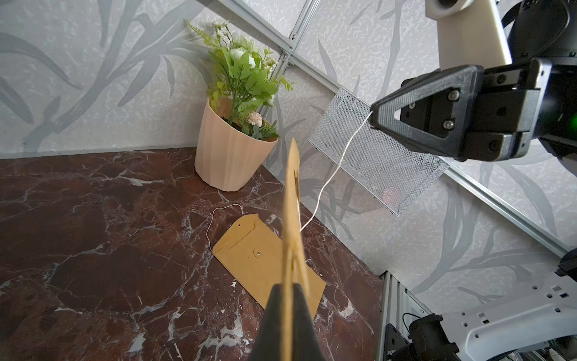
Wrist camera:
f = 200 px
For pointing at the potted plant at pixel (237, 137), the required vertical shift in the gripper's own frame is down.
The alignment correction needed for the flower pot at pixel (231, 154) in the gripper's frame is 13.4 cm left and 8.2 cm down.
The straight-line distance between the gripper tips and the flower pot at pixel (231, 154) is 42.8 cm.
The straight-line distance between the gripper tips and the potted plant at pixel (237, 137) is 40.8 cm.
